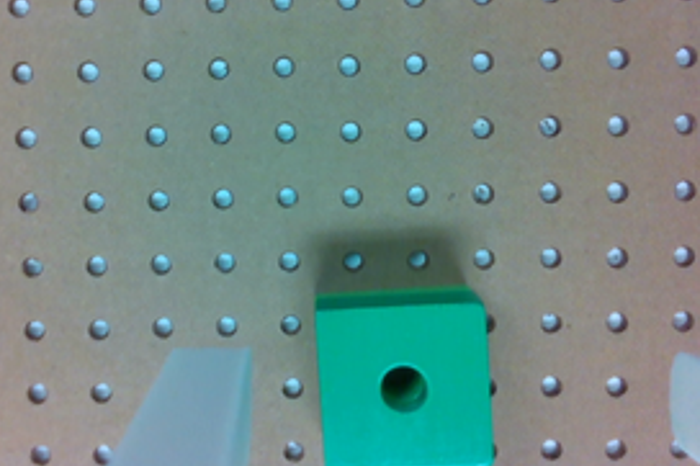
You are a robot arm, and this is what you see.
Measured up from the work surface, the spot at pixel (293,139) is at 0 centimetres.
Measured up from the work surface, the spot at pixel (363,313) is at 3 centimetres.
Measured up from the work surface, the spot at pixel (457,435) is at 3 centimetres.
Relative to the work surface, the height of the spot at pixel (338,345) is 3 centimetres.
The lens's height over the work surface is 31 centimetres.
